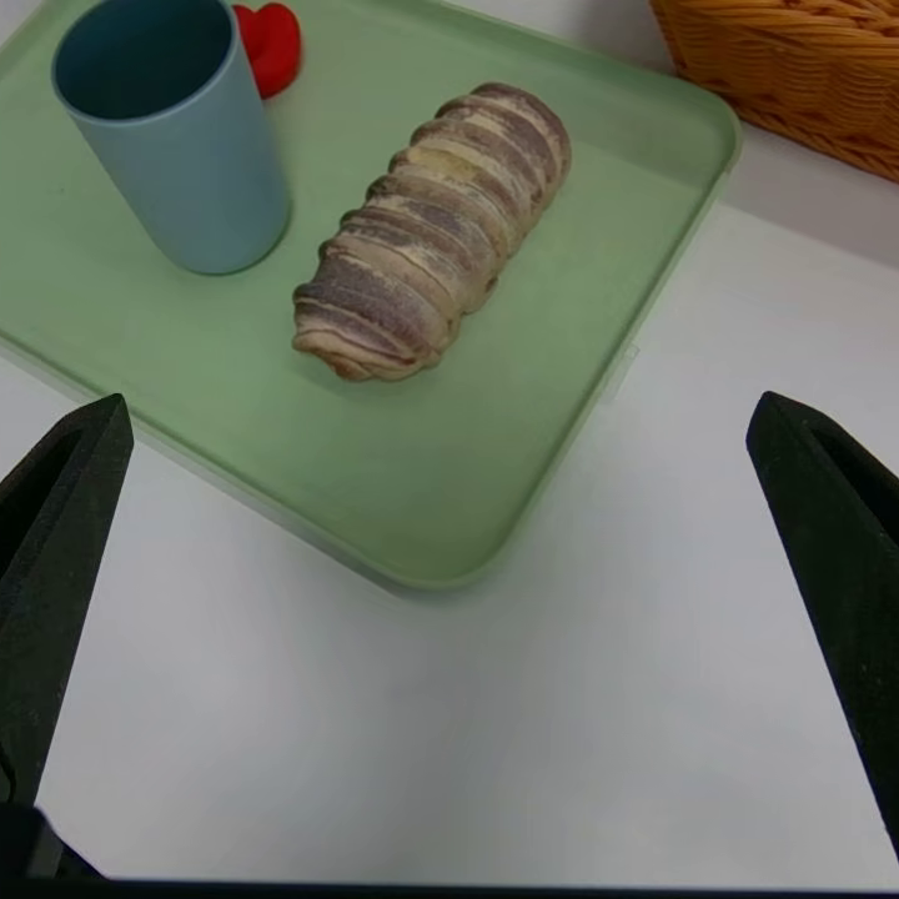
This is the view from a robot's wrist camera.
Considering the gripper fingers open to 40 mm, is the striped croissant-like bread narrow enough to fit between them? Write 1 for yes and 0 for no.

0

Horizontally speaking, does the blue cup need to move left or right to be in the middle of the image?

Right.

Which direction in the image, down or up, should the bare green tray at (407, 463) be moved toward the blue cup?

Up.

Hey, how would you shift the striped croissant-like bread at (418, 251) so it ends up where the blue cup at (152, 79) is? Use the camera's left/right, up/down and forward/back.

109 mm to the left, 76 mm up, 16 mm forward.

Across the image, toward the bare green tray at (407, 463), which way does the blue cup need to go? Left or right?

Right.

